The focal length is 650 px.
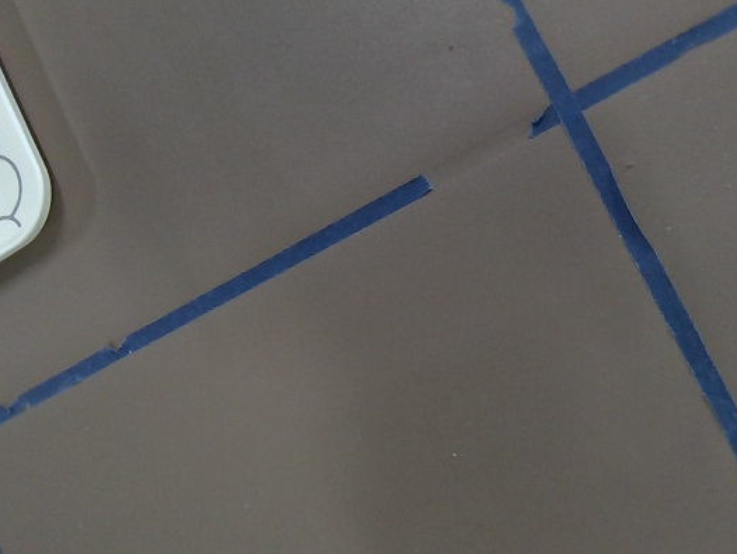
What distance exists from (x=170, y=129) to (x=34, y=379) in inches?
6.44

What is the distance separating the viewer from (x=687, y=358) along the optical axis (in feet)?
0.951

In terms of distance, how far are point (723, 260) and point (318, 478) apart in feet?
0.713

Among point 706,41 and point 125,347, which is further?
point 125,347

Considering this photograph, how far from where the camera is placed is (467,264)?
1.024ft

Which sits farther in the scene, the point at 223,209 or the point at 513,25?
the point at 223,209

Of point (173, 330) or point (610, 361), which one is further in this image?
point (173, 330)

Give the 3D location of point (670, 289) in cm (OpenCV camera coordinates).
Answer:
(13.5, 0.6, 29.1)

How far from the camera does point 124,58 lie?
1.160ft

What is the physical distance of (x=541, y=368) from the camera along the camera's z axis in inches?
12.00

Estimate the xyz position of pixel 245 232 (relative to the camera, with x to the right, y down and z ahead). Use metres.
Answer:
(-0.064, -0.023, 0.338)

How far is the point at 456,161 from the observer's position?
0.312 m

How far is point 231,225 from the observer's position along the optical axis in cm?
34.0

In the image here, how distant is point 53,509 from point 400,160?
27.7 centimetres

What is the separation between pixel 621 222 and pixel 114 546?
1.040 feet

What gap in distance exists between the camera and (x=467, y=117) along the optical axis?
0.311 m

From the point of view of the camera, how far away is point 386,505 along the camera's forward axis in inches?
12.72

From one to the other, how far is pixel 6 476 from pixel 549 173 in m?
0.346

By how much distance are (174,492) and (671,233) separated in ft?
0.929

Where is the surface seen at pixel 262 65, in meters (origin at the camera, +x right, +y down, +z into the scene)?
(-0.055, -0.109, 0.335)

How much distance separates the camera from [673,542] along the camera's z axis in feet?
0.959
